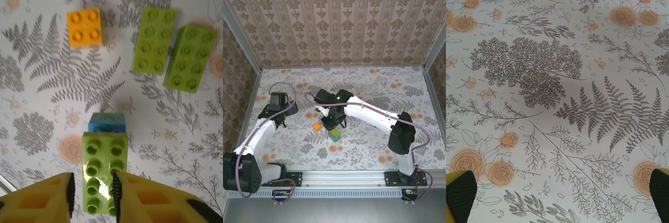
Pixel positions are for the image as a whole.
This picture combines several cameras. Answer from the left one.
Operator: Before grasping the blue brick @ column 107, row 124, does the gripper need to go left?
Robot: no
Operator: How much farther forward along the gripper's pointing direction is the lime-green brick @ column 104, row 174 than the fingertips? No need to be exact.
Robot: 3 centimeters
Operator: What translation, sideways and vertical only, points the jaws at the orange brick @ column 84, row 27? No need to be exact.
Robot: left: 1 centimeter; up: 7 centimeters
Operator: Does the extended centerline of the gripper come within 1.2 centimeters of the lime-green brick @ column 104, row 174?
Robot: no
